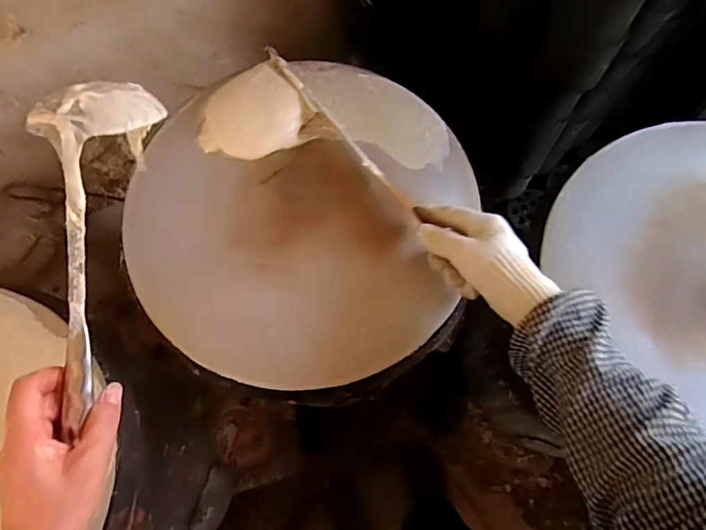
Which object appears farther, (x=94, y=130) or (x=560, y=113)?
(x=560, y=113)

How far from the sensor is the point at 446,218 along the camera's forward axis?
19.26 inches

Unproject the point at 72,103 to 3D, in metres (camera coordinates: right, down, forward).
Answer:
(-0.189, -0.109, 0.332)

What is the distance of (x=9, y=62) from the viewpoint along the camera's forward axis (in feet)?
1.958

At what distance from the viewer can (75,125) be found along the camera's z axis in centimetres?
33.0

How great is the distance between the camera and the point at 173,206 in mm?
543

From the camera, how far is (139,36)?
0.665 m

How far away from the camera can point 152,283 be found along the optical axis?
52.0 cm

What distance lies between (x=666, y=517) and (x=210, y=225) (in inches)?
18.24

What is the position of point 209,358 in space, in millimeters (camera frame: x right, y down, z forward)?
(-146, 95, 502)

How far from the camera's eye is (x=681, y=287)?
50.9cm

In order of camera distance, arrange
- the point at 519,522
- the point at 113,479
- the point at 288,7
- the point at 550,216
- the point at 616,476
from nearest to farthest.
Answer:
the point at 616,476
the point at 113,479
the point at 550,216
the point at 288,7
the point at 519,522

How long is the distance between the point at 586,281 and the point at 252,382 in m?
0.357

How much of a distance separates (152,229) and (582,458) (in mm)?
457

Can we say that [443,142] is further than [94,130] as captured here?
Yes

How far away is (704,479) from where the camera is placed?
29.5cm

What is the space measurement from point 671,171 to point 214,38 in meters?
0.633

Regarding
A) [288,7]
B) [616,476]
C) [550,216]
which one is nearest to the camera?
[616,476]

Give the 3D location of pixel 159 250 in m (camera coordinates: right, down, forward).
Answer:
(-0.207, -0.015, 0.526)

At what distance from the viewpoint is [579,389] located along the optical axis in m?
0.355

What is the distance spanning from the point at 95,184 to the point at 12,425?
608mm

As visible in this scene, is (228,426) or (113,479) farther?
(228,426)

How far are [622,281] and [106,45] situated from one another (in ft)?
2.271
